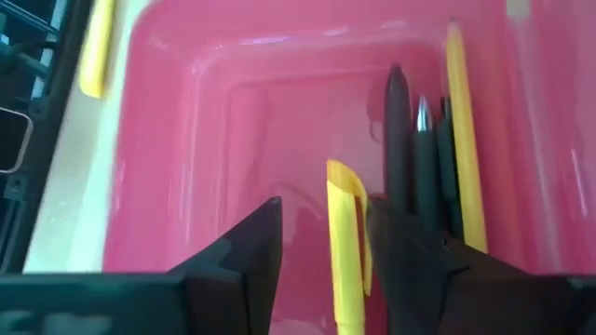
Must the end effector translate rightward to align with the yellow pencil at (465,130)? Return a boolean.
true
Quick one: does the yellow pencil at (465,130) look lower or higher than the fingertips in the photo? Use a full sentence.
In the photo, the yellow pencil at (465,130) appears higher than the fingertips.
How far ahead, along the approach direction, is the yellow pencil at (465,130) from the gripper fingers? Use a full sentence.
In the pointing direction, the distance still to close between the jaws and the yellow pencil at (465,130) is 15 mm.
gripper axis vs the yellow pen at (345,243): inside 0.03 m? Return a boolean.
true
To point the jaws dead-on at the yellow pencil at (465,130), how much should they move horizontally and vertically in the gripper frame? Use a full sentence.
The alignment correction needed for the yellow pencil at (465,130) in the gripper's frame is 52 mm right and 29 mm up.
